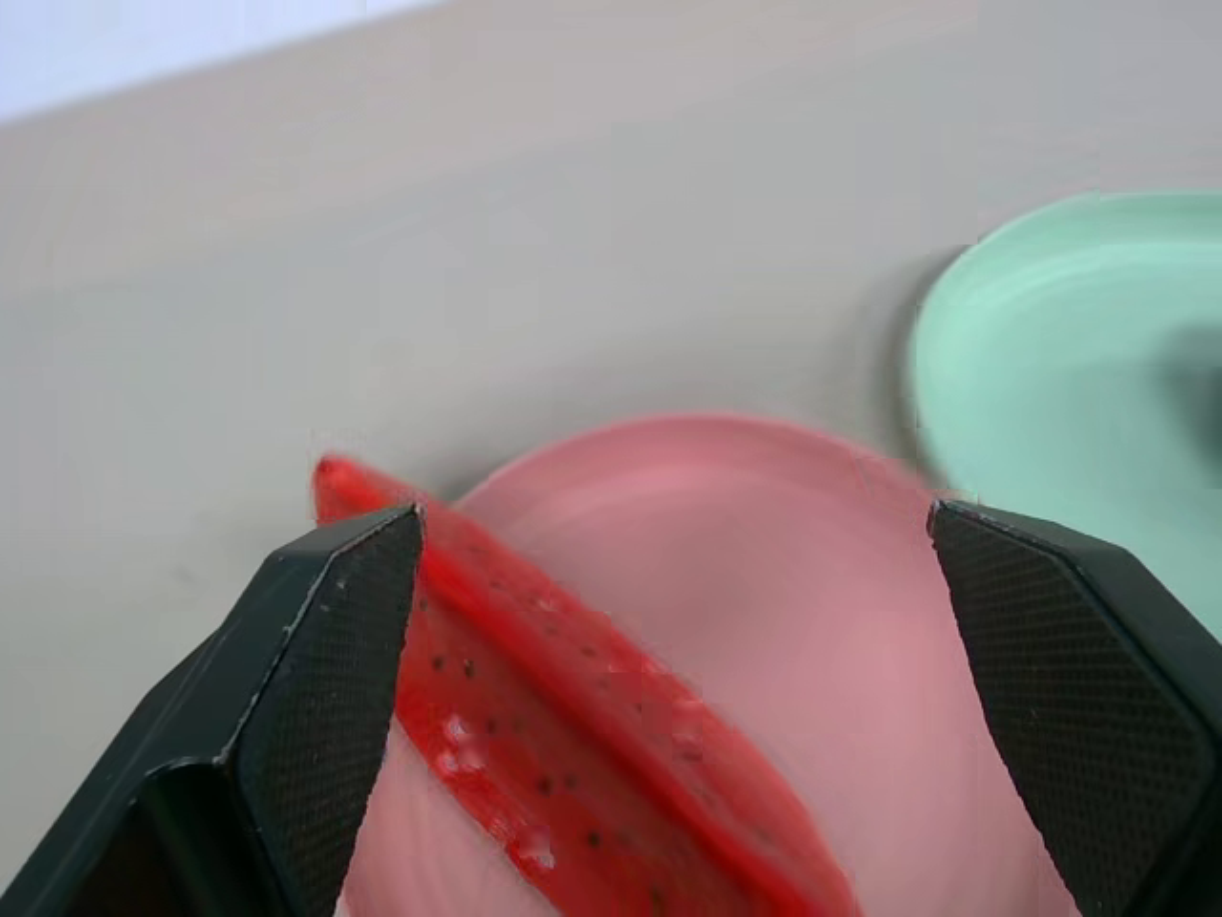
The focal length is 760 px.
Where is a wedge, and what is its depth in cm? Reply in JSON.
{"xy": [571, 707], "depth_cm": 17.9}
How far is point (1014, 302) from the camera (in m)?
0.29
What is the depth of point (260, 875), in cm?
6.1
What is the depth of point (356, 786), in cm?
7.7
